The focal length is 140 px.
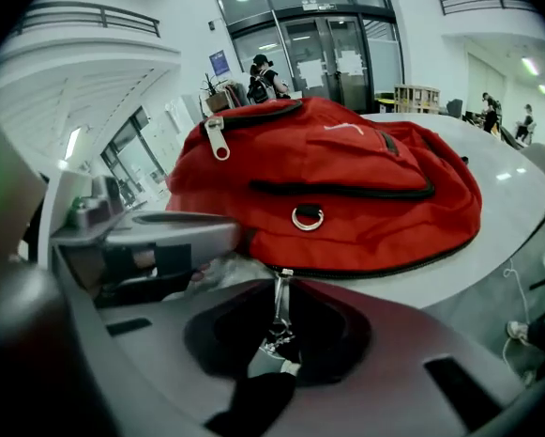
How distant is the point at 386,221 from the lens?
115mm

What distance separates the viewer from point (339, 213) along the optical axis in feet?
0.443

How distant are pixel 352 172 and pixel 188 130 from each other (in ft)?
10.341

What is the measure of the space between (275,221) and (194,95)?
11.111 ft

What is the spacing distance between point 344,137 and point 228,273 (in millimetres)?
197

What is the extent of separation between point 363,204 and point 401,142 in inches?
8.52

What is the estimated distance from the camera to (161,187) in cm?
358.1

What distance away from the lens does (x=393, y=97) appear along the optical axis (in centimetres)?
189.4

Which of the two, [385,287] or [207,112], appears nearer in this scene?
[385,287]

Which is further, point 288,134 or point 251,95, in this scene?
point 251,95

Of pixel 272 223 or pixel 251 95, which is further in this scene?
pixel 251 95

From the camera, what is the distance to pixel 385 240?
109 millimetres

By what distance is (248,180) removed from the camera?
138 millimetres

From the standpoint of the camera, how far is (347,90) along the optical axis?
6.680ft

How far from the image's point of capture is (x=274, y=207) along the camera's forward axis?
0.484 ft

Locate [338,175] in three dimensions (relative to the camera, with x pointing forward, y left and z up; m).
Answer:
(0.121, -0.061, 0.040)

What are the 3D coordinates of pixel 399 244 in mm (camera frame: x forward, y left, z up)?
(102, -115, -26)
